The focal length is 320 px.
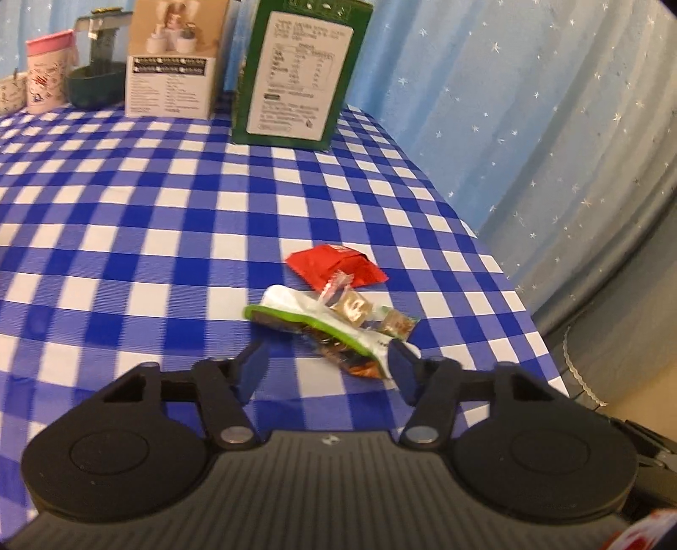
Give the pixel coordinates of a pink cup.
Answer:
(46, 70)

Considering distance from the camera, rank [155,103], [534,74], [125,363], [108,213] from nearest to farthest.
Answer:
[125,363] → [108,213] → [155,103] → [534,74]

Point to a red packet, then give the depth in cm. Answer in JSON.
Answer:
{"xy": [336, 266], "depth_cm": 22.2}

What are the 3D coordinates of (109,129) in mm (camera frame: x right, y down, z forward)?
(-287, -180, 309)

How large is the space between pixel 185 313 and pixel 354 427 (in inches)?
4.96

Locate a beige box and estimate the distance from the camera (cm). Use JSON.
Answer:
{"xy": [173, 63], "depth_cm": 31.4}

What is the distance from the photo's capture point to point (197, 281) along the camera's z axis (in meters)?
0.205

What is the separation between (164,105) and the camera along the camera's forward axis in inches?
13.91

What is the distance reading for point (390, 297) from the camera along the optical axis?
0.248m

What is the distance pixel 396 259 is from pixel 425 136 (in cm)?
53.1

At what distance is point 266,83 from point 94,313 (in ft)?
0.934

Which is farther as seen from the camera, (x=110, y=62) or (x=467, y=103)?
(x=467, y=103)

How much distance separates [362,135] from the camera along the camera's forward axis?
18.75 inches

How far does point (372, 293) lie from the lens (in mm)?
245

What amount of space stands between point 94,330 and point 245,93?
283mm

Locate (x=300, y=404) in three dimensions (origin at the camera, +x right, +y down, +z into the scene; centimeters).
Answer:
(-1.7, 7.9, 17.0)

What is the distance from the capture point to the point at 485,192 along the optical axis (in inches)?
31.33

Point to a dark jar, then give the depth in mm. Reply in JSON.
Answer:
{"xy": [95, 73], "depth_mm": 314}

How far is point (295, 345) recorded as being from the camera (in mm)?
196

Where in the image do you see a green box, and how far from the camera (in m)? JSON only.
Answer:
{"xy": [295, 71], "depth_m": 0.300}

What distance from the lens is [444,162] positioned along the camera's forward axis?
0.721 metres

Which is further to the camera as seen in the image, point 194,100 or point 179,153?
point 194,100
